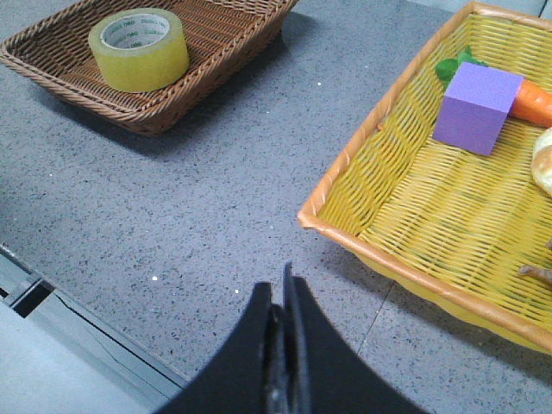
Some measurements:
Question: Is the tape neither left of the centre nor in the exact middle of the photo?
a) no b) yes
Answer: a) no

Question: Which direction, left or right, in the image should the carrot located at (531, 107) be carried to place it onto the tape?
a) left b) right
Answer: a) left

